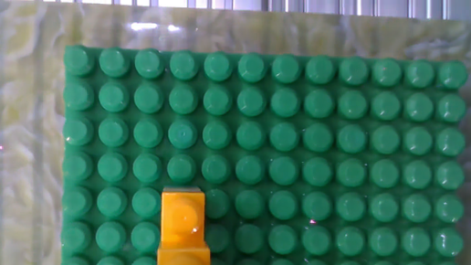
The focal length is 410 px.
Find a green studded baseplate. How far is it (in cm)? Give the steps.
Location: (314, 141)
Opposite edges: (63, 180), (456, 196)
Span in the image = sqrt((456 - 63)^2 + (196 - 180)^2) = 393 px
Real span: about 37.1 cm
Distance from the camera = focal length * real span / span in the image = 410 * 37.1 / 393 = 38.7 cm
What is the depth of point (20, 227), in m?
0.425
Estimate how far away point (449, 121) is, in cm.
39.9
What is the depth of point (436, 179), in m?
0.397
